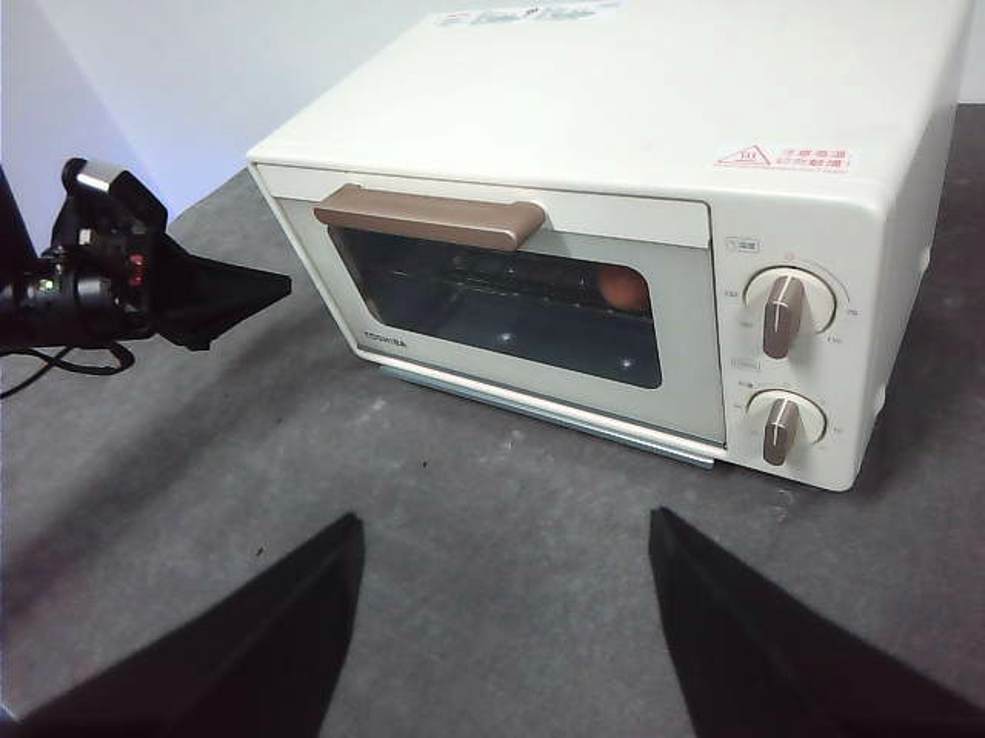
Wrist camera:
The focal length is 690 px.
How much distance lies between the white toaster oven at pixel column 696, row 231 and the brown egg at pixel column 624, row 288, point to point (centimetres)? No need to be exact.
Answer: Around 9 cm.
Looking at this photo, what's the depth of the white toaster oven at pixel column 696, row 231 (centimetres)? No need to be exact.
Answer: Around 29 cm.
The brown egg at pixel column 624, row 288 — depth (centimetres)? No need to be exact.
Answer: Around 38 cm.
